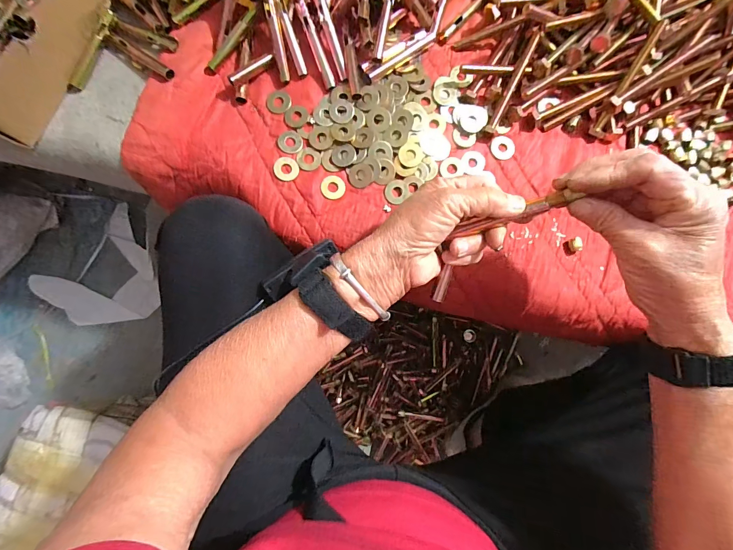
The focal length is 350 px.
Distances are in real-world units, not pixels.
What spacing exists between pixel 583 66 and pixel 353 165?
256 mm

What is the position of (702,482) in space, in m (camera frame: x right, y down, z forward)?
(0.221, 0.136, 0.233)

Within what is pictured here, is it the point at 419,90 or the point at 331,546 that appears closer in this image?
the point at 331,546

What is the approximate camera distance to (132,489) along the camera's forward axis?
0.20 m

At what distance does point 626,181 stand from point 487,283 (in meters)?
0.16

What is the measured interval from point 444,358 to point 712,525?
1.515ft

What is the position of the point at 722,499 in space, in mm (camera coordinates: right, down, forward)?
(227, 143, 226)

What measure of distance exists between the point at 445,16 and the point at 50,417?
2.558 ft

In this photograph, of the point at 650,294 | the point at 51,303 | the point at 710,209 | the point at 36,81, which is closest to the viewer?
the point at 710,209

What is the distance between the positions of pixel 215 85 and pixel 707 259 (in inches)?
17.45

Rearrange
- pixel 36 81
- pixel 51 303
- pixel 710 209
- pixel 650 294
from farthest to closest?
pixel 51 303, pixel 36 81, pixel 650 294, pixel 710 209

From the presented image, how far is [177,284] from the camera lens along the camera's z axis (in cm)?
29.8

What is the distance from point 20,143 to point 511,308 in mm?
541

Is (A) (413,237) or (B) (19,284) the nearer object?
(A) (413,237)

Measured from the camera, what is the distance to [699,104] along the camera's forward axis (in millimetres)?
380

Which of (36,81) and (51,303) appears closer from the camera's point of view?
(36,81)

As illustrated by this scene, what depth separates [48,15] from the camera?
0.33 metres

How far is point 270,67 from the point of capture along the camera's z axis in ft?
1.21

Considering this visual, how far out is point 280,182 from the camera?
356 mm

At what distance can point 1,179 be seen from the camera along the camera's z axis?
2.587 feet

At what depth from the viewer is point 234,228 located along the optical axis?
0.30 m

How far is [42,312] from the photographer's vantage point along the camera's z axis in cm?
74.9

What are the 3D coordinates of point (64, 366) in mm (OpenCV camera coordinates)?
(-628, 190, 738)
